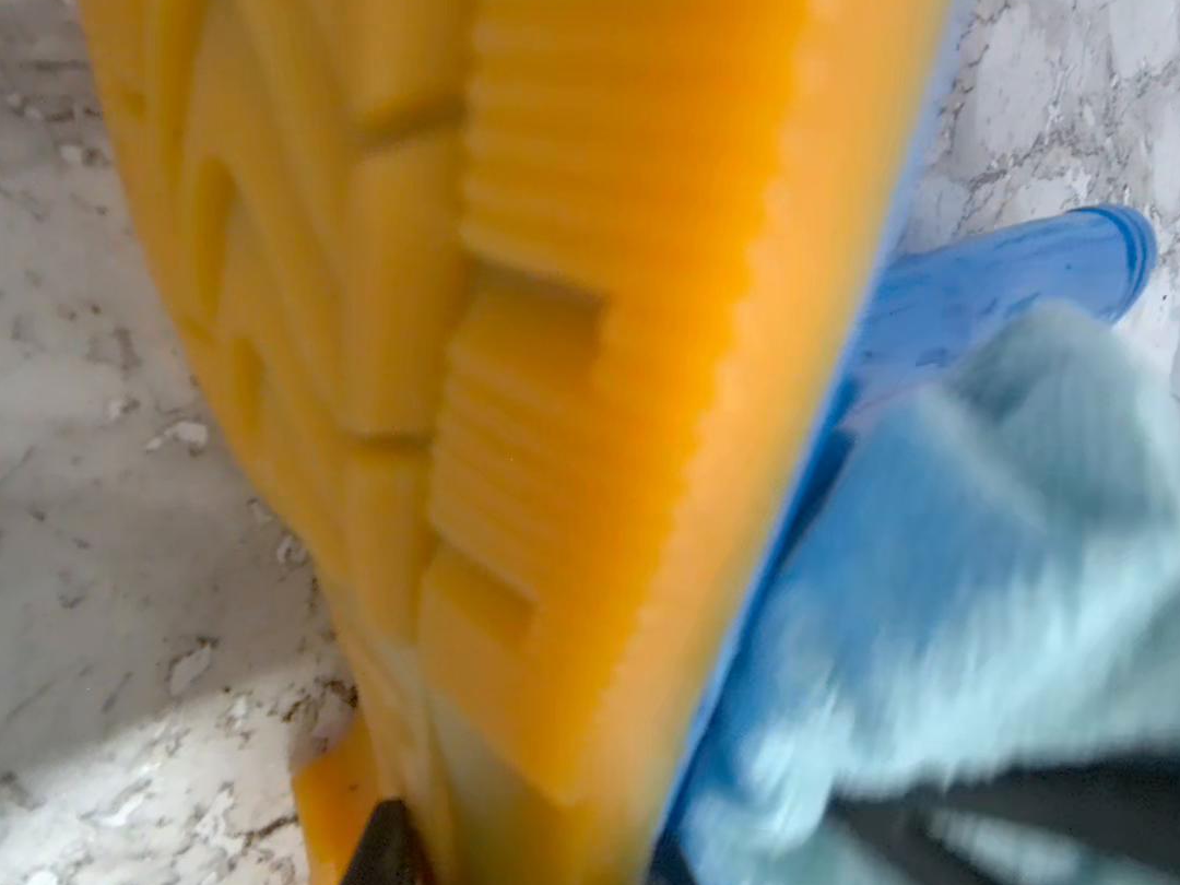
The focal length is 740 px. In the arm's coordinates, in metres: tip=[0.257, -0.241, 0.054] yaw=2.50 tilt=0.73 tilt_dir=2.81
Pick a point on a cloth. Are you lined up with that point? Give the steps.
Cloth: pixel (1007, 615)
Where the gripper would land if lowered vertically: (340, 679)
Gap right in the picture ≈ 0.055 m
Gap up in the picture ≈ 0.023 m
Picture right, in the arm's axes = (cos(yaw), sin(yaw)) = (cos(2.50), sin(2.50)) = (-0.801, 0.598)
Picture up, in the arm's axes = (-sin(yaw), cos(yaw)) = (-0.598, -0.801)
Move = gap right × picture right + gap up × picture up = 0.055 × (-0.801, 0.598) + 0.023 × (-0.598, -0.801) = (-0.058, 0.014) m
Target = tip + move = (0.257, -0.241) + (-0.058, 0.014) = (0.199, -0.227) m
Length of the move = √((-0.058)² + 0.014²) = 0.060 m
Lined up (within 0.02 m)? 0.060 ≥ 0.02, so no
